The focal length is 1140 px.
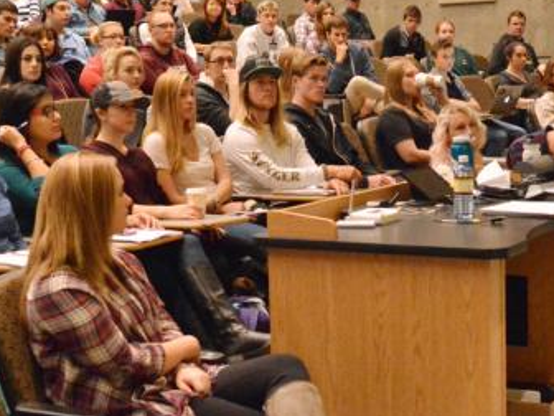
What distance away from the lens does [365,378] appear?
113 inches

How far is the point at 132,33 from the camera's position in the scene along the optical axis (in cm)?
950

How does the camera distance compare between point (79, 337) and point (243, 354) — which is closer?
point (79, 337)

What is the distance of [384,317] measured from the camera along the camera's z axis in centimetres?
282

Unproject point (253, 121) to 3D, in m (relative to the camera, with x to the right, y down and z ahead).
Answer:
(-0.10, -0.38, 4.97)

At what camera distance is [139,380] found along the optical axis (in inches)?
99.1

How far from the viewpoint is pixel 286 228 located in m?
2.97

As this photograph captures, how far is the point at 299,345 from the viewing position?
298 centimetres

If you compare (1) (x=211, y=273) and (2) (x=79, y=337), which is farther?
(1) (x=211, y=273)

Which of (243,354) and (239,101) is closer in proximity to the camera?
(243,354)

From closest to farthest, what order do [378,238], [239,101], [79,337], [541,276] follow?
[79,337]
[378,238]
[541,276]
[239,101]

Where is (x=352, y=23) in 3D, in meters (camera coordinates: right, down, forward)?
(0.69, -1.68, 10.35)

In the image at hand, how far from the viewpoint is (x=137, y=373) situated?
249 centimetres

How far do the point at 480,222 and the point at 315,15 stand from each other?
7.07 m

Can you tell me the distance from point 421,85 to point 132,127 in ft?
9.25

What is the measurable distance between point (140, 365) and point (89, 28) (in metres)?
7.22

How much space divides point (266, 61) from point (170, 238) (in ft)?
5.42

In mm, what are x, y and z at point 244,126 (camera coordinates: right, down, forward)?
(-137, -354, 4955)

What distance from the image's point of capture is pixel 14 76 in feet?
18.7

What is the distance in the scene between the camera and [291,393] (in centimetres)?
248

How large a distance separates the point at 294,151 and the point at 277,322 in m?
2.16

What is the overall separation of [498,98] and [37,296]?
21.5ft

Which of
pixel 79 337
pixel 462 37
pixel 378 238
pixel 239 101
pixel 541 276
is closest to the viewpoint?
pixel 79 337
